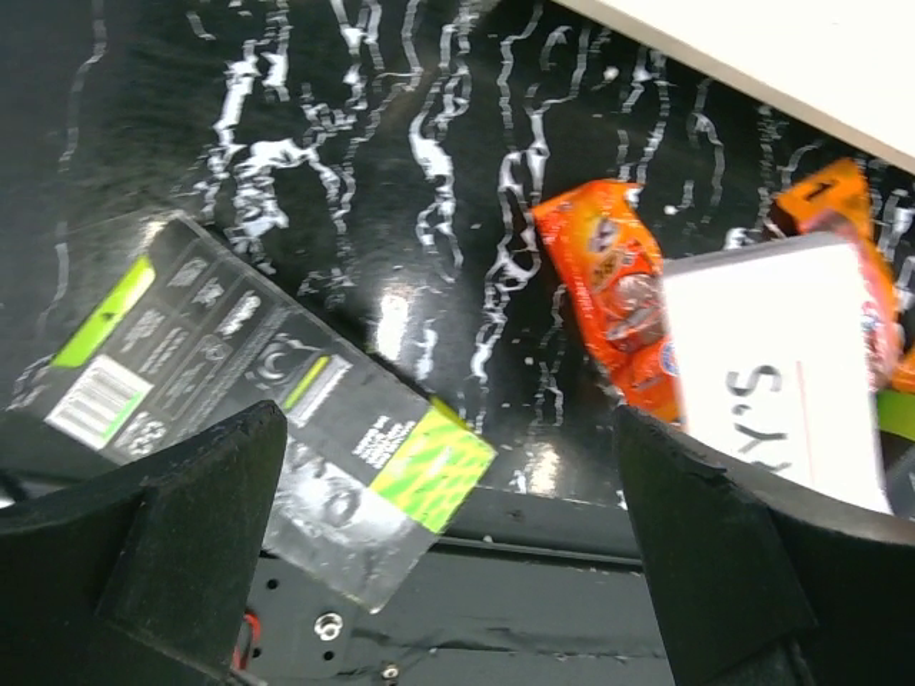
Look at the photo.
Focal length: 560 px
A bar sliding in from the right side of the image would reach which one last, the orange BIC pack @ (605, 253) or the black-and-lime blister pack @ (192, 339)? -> The black-and-lime blister pack
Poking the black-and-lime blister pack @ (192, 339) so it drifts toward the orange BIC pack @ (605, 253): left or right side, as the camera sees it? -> Left
